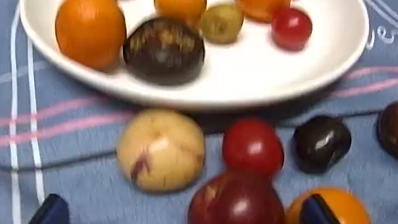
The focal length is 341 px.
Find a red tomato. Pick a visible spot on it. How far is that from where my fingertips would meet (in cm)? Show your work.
Where the fingertips would meet: at (181, 194), depth ≈ 13.1 cm
Red tomato: at (250, 145), depth ≈ 15.1 cm
Forward = object depth - fingertip depth = 15.1 - 13.1 = 2.0 cm
Right of the fingertips ≈ 3.1 cm
Down from the fingertips ≈ -1.6 cm
Distance = √(forward² + right² + down²) = √(2.0² + 3.1² + (-1.6)²) = 4.0 cm
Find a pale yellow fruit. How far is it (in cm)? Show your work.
Pixel: (159, 151)
Edge pixels: (116, 151), (204, 151)
Size in the image = 204 - 116 = 88 px
Physical size ≈ 4.0 cm
Distance = focal length · physical size / size in the image = 341 · 4.0 / 88 = 15.5 cm
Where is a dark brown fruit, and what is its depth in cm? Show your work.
Pixel: (164, 50)
Edge pixels: (125, 43), (204, 60)
Size in the image = √((204 - 125)² + (60 - 43)²) = 81 px
Physical size ≈ 4.5 cm
Distance = focal length · physical size / size in the image = 341 · 4.5 / 81 = 18.9 cm
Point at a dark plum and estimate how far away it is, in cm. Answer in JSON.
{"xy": [320, 143], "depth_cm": 15.9}
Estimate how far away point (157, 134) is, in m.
0.150
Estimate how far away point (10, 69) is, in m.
0.208
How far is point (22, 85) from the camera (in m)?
0.200
